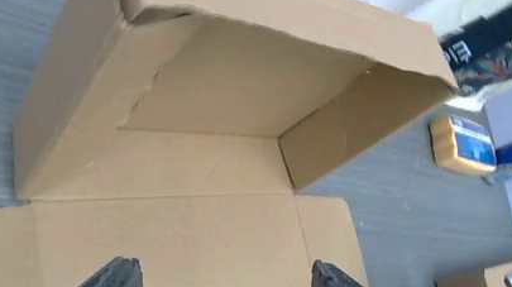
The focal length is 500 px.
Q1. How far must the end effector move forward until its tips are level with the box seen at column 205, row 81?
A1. 218 millimeters.

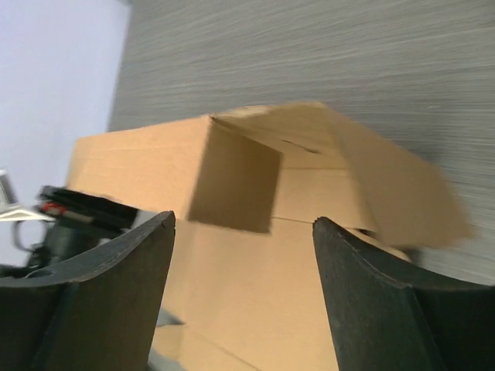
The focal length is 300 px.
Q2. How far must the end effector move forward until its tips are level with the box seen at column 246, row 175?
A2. 40 millimeters.

